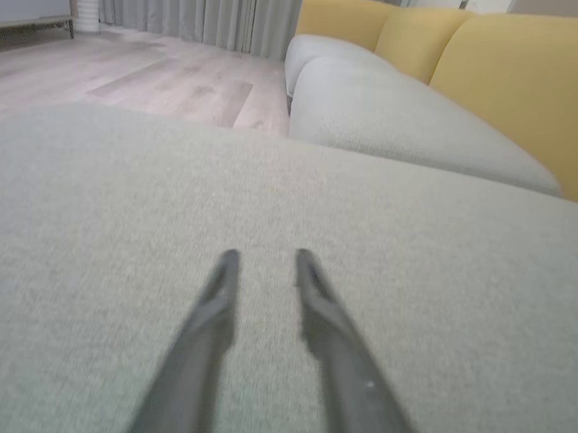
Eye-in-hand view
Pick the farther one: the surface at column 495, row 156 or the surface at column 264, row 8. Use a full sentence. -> Between the surface at column 495, row 156 and the surface at column 264, row 8, the object deeper in the scene is the surface at column 264, row 8.
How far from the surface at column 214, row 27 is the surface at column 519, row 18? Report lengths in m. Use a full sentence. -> Taking depth into account, the surface at column 519, row 18 and the surface at column 214, row 27 are 2.92 meters apart.
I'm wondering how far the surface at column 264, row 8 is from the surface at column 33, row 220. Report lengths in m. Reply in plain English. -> Straight-line distance, the surface at column 33, row 220 to the surface at column 264, row 8: 3.63 meters.
